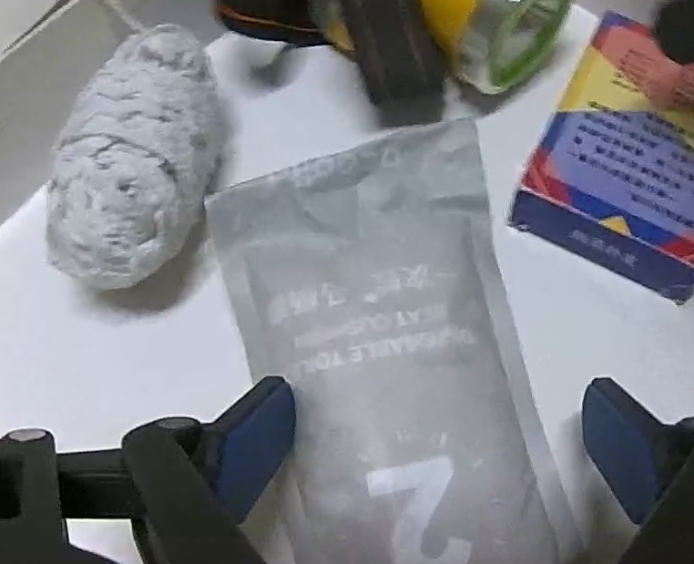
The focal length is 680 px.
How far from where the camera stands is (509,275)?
0.636 feet

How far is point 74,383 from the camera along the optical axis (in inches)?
7.40

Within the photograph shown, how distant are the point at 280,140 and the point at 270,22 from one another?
0.038 m

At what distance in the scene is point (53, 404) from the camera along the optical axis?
0.186 metres

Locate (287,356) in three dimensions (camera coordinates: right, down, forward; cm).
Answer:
(-1.4, 1.8, 16.3)

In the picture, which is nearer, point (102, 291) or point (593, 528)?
point (593, 528)

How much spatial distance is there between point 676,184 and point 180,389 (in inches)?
6.06

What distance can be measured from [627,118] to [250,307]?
0.125m

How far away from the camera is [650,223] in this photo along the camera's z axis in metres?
0.177

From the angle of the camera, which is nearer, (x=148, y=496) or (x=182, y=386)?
(x=148, y=496)

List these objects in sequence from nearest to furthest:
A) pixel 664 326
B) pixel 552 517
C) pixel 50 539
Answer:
pixel 50 539 < pixel 552 517 < pixel 664 326

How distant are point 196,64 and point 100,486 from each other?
0.447ft

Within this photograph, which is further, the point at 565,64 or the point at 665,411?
the point at 565,64

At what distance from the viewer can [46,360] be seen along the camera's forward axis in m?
0.191

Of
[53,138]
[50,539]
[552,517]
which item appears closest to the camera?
[50,539]

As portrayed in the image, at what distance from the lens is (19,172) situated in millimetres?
205

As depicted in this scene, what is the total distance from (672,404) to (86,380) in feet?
0.552

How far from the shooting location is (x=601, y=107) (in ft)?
0.635

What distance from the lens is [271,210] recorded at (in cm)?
17.0

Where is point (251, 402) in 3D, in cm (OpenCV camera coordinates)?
(-1.9, 2.4, 13.4)

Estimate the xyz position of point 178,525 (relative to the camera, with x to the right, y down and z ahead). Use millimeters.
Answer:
(-21, 30, 78)

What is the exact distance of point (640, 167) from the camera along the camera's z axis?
18.4cm

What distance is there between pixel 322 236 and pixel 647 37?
135 mm
